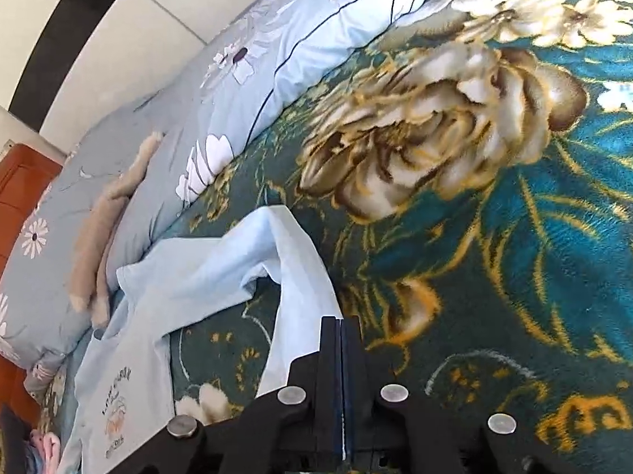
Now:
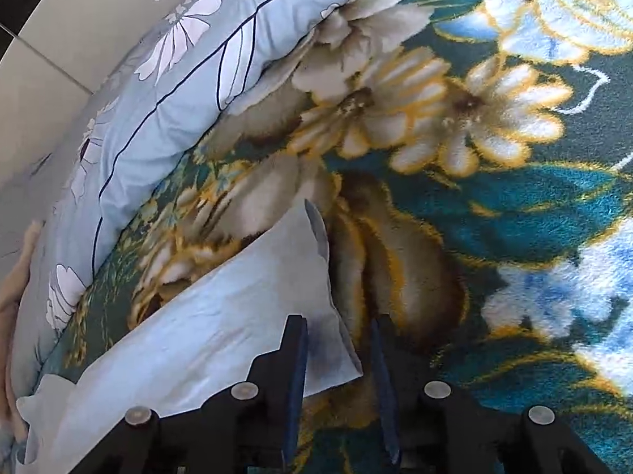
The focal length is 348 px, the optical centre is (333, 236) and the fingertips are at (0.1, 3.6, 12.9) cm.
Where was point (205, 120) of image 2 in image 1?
[379, 26]
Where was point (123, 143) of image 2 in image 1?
[304, 33]
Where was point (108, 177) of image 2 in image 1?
[286, 58]
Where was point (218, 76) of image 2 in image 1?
out of view
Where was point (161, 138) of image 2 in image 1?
[342, 33]
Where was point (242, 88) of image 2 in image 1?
[409, 9]
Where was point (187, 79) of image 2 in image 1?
out of view
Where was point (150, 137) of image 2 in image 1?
[333, 30]
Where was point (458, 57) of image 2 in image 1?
out of view
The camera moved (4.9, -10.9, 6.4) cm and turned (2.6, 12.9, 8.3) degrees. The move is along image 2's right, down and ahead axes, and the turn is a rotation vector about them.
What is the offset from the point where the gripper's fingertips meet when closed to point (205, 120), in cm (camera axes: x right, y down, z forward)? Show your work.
Match in image 1: (379, 26)
Lens distortion: too large to triangulate
Depth by eye ≈ 25.8 cm
Right of the camera ≈ -10.4 cm
Down from the camera ≈ -9.4 cm
Offset = (right, down, depth) - fingertips = (-10.4, -9.4, 25.8) - (0.1, 3.6, 12.9) = (-10.5, -13.0, 12.9) cm
If I closed now, would that point be between the fingertips? no
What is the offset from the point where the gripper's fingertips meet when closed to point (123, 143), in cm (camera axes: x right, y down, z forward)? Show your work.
Match in image 1: (304, 33)
Lens distortion: too large to triangulate
Depth by eye ≈ 25.5 cm
Right of the camera ≈ -18.3 cm
Down from the camera ≈ -8.1 cm
Offset = (right, down, depth) - fingertips = (-18.3, -8.1, 25.5) - (0.1, 3.6, 12.9) = (-18.4, -11.7, 12.6) cm
If I closed now, would that point be between the fingertips? no
